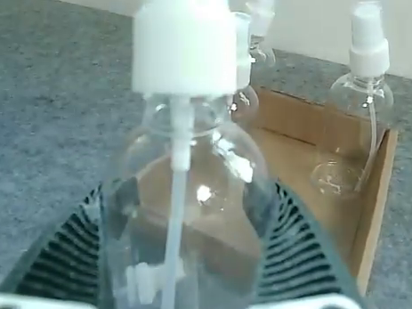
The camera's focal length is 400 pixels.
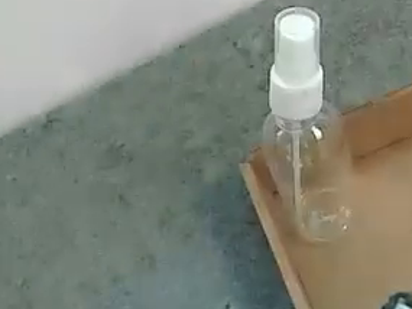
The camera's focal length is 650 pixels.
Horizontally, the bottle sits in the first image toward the right.
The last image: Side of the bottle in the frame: right.
